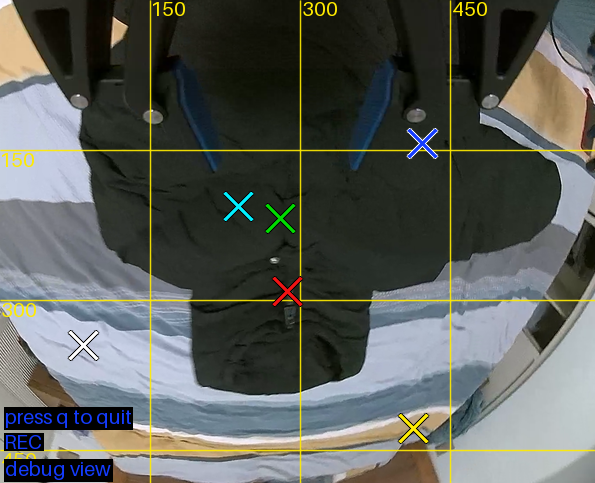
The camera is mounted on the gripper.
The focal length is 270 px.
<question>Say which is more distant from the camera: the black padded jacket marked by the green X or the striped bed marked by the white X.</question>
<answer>The striped bed is further.</answer>
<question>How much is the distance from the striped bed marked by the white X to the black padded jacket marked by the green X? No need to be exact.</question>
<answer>Close to 53 centimetres.</answer>
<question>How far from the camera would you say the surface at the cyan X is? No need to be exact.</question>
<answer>The surface at the cyan X sits about 30 centimetres away.</answer>
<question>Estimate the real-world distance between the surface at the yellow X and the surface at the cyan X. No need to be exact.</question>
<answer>Estimated: 129 centimetres.</answer>
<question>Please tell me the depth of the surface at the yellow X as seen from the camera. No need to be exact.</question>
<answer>The camera is 96 centimetres from the surface at the yellow X.</answer>
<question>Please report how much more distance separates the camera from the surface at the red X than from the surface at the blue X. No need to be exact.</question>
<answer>Looks like 9 centimetres.</answer>
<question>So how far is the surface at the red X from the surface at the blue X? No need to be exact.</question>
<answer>I get 26 centimetres.</answer>
